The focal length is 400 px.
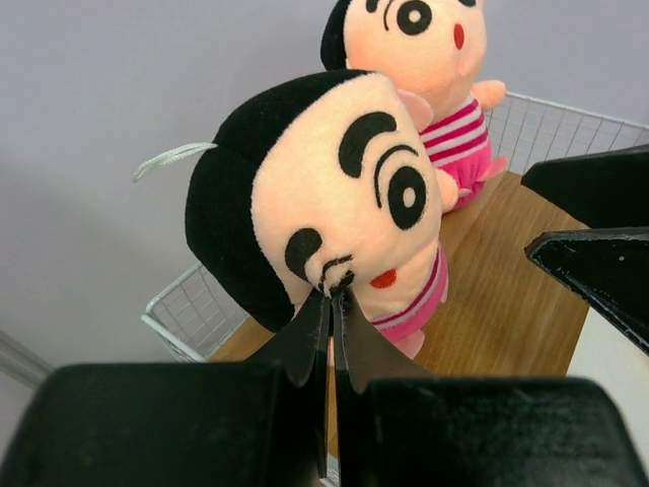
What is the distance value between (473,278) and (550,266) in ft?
0.471

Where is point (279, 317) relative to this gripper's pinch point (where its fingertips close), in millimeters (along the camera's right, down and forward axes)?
(-21, 10, 8)

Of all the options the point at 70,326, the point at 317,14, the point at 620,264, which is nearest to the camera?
the point at 620,264

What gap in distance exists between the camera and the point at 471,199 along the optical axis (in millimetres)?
313

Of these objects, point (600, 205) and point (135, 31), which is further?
point (135, 31)

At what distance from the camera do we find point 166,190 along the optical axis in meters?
0.484

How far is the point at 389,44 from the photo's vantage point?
0.229m

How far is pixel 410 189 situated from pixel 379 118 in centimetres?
2.7

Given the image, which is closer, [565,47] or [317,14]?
[317,14]

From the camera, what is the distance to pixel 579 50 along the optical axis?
1.780 ft

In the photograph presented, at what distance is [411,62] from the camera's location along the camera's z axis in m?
0.231

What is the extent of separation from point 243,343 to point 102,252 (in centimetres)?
35.0

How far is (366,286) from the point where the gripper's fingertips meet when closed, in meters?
0.014

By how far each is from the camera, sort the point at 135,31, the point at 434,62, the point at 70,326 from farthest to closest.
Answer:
1. the point at 70,326
2. the point at 135,31
3. the point at 434,62

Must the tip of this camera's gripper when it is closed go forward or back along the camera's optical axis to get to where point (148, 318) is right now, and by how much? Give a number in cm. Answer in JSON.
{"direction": "forward", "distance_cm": 5.6}

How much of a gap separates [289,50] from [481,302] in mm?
326

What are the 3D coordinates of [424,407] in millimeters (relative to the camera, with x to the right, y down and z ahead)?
(8, 13, 32)

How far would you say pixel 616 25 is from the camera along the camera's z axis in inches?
21.01

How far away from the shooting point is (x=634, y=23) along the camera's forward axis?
0.543m

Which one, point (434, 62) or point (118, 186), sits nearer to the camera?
point (434, 62)

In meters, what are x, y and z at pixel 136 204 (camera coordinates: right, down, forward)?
(-0.237, -0.049, 0.483)

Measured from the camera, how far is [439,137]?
279 millimetres

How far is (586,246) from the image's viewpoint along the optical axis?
0.135m

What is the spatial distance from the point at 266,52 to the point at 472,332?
345 mm

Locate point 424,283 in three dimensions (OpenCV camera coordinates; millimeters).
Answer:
(40, 17, 168)

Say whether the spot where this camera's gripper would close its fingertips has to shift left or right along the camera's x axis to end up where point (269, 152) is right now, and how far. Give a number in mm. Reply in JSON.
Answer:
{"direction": "left", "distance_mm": 21}

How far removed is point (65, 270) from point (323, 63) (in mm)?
447
